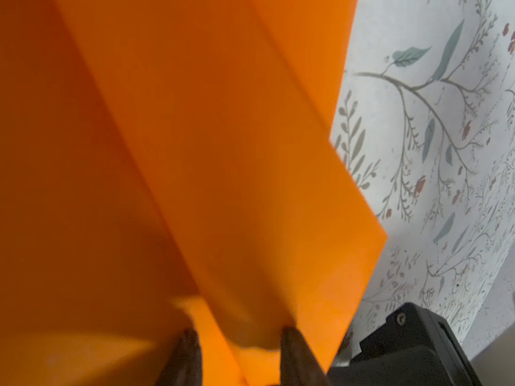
the orange paper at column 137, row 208 horizontal side vs hand	left
the orange paper distance from lens	70 millimeters
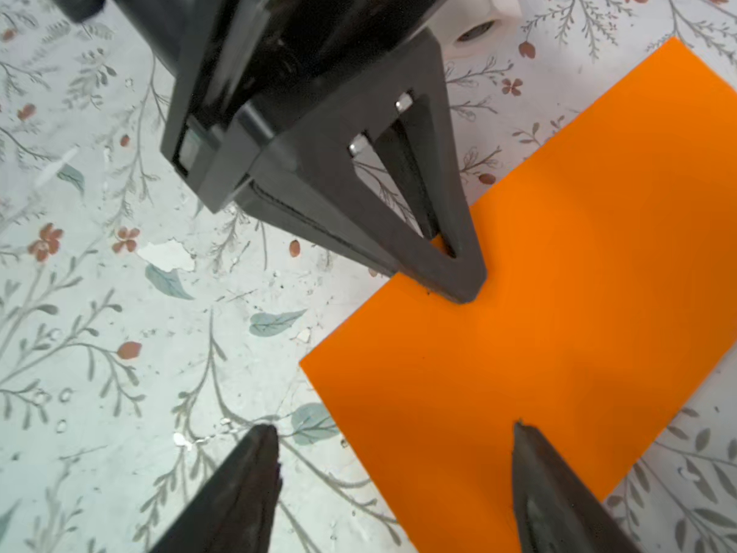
the orange paper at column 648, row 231 horizontal side vs hand	right
the orange paper distance from lens	151 millimeters
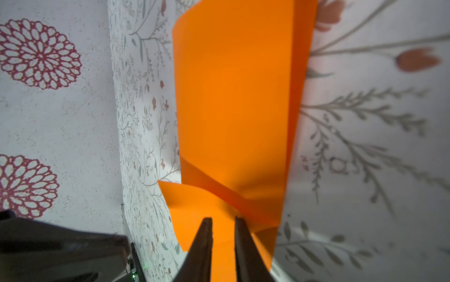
the orange paper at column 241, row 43 horizontal side vs hand	right
the orange paper distance from lens	80 millimeters
